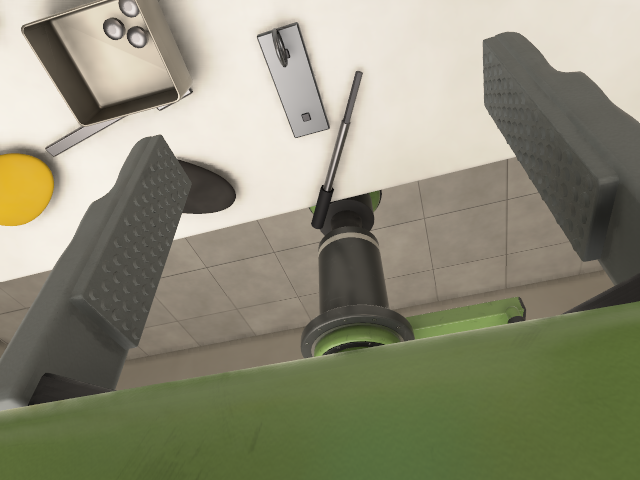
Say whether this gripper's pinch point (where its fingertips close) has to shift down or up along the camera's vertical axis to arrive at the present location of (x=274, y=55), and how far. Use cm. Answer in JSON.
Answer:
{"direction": "up", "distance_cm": 19.5}

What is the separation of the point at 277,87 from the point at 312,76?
0.162 feet

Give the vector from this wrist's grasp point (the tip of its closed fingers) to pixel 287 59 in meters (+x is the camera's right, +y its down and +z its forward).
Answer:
(-0.041, -0.186, 0.391)

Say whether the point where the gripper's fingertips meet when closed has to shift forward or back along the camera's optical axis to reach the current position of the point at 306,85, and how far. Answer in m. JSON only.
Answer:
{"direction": "forward", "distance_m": 0.428}

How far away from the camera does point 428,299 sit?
2.07 metres

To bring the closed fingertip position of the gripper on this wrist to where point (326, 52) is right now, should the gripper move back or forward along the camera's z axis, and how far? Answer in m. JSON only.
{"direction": "forward", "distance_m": 0.407}

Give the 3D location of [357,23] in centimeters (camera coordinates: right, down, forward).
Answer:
(4.6, -26.6, 52.4)

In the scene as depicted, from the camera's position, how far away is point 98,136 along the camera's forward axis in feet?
2.05

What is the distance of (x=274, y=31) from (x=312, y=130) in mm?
152

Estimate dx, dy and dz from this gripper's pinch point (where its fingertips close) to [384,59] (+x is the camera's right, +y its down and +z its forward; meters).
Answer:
(0.084, -0.196, 0.414)

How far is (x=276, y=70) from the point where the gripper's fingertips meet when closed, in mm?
455

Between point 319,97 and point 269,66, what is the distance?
78mm

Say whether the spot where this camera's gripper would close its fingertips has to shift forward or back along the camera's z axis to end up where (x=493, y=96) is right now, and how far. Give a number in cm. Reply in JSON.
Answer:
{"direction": "back", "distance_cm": 1.8}

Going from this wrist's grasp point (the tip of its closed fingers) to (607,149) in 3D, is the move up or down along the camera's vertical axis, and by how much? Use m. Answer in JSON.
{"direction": "down", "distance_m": 0.023}

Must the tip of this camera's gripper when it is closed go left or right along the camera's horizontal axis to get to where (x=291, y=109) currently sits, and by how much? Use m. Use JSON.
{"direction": "left", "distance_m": 0.040}

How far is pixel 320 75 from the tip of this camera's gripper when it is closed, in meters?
0.46

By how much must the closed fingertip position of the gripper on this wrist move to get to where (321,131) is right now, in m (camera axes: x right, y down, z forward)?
(0.002, -0.120, 0.485)

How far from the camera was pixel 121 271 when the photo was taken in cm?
10.8

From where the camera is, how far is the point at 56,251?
788 mm

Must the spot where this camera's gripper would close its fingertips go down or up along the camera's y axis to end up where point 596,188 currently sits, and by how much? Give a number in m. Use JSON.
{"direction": "down", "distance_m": 0.031}
